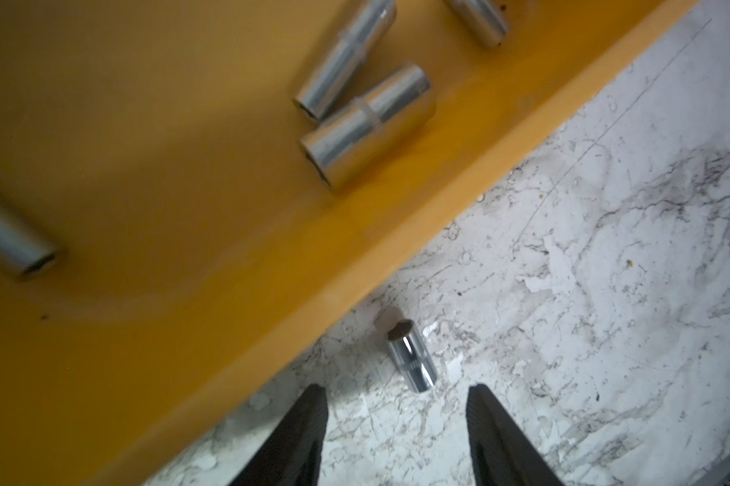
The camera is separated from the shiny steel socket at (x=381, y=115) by 9cm.
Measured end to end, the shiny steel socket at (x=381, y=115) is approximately 4cm.
